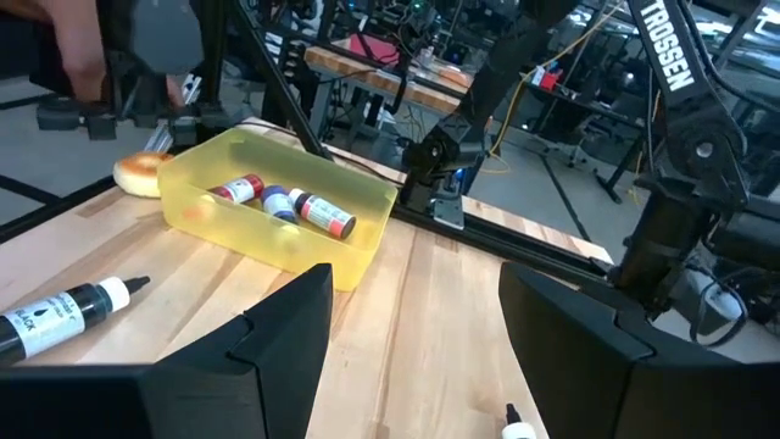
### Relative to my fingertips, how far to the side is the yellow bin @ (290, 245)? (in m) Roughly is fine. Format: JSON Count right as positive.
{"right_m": -0.12}

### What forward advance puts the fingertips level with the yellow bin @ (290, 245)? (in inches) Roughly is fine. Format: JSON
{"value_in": 12}

